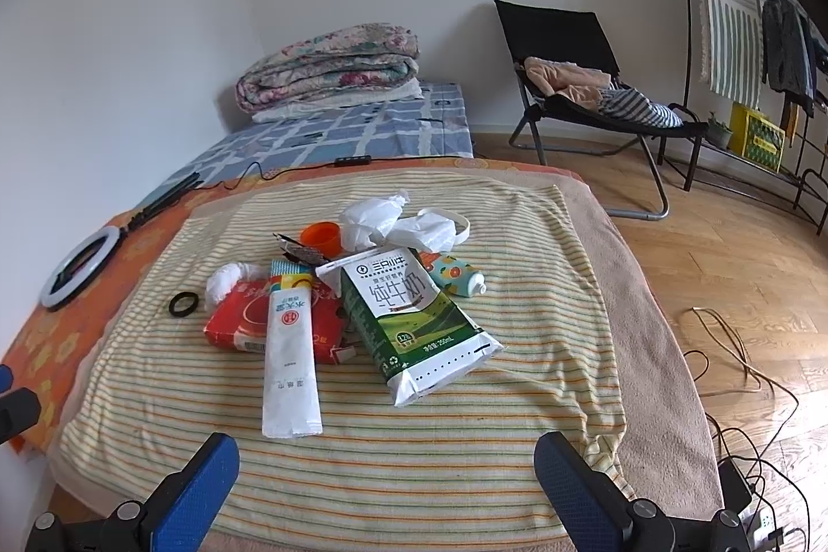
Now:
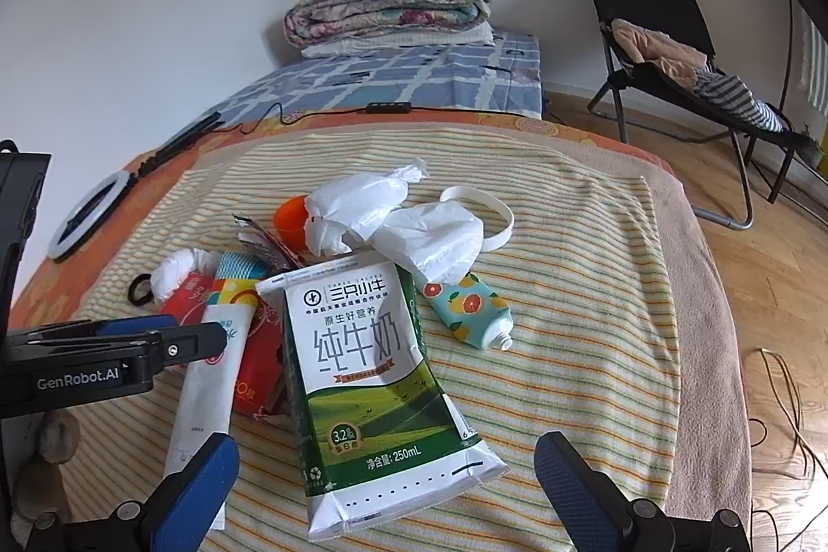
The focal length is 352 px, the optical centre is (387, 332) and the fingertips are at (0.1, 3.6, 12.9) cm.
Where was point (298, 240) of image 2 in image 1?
[329, 247]
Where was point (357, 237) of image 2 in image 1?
[379, 235]
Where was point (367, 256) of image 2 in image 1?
[386, 247]
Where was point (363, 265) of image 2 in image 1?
[388, 250]
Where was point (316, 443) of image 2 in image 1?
[390, 342]
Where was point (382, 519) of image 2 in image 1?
[439, 387]
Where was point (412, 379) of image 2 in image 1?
[436, 302]
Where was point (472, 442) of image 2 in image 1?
[481, 330]
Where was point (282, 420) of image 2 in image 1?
[349, 354]
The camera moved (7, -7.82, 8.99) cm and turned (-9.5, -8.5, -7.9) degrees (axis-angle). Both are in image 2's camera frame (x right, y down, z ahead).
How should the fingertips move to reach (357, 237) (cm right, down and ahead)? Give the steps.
In image 1: (379, 235)
Lens distortion: small
Without the rotation = (379, 235) rotated by (9.5, 8.5, 7.9) degrees = (451, 171)
Parallax in x = 451 - 357 = 94 px
Pixels from centre = 451 - 387 = 64 px
Depth = (focal length * move right - pixels from centre * move ahead) / parallax = (352 * 7 - 64 * 8.99) / 94 = (2464 - 575.36) / 94 = 1888.64 / 94 = 20.1 cm
Right of the camera = (x - centre x) * depth / focal length = (357 - 387) * 20.1 / 352 = -1.7 cm
Down from the camera = (y - centre y) * depth / focal length = (237 - 332) * 20.1 / 352 = -5.4 cm
Offset = (right, down, depth) - fingertips = (-1.7, -5.4, 20.1) - (0.1, 3.6, 12.9) = (-1.8, -9.0, 7.2) cm
Between the fingers? no
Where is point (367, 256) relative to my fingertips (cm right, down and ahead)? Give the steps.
In image 1: (386, 247)
Lens distortion: small
Without the rotation = (386, 247) rotated by (9.5, 8.5, 7.9) degrees = (457, 185)
Parallax in x = 457 - 367 = 90 px
Pixels from centre = 457 - 387 = 70 px
Depth = (focal length * move right - pixels from centre * move ahead) / parallax = (352 * 7 - 70 * 8.99) / 90 = (2464 - 629.3) / 90 = 1834.7 / 90 = 20.4 cm
Right of the camera = (x - centre x) * depth / focal length = (367 - 387) * 20.4 / 352 = -1.2 cm
Down from the camera = (y - centre y) * depth / focal length = (256 - 332) * 20.4 / 352 = -4.4 cm
Offset = (right, down, depth) - fingertips = (-1.2, -4.4, 20.4) - (0.1, 3.6, 12.9) = (-1.3, -8.0, 7.5) cm
Between the fingers? no
